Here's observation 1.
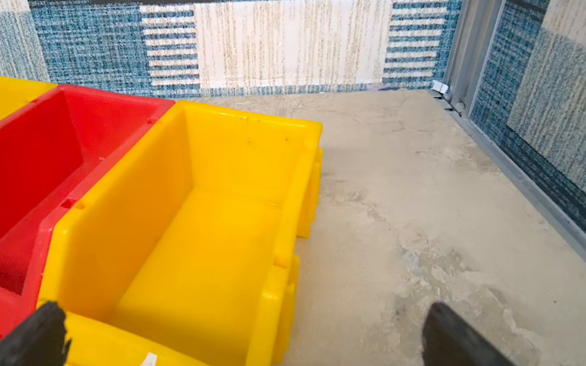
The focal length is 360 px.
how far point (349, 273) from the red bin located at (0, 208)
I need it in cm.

around 26.6 cm

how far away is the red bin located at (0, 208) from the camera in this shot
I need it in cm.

around 26.0 cm

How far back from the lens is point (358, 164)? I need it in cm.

around 36.6 cm

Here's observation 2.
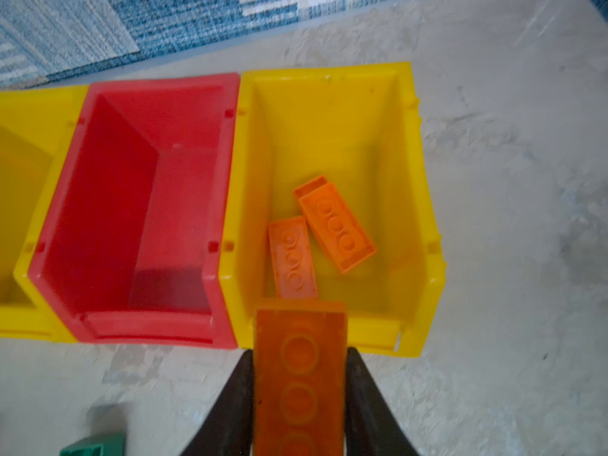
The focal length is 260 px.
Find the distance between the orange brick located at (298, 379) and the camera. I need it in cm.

around 7.7 cm

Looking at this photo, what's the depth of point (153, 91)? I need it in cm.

around 18.8 cm

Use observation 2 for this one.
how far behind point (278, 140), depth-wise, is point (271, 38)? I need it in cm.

around 6.7 cm

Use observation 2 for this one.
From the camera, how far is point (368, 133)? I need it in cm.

around 22.6 cm

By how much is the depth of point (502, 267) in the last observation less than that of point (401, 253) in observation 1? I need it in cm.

8.2 cm

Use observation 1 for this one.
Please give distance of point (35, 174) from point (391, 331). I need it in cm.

around 28.9 cm

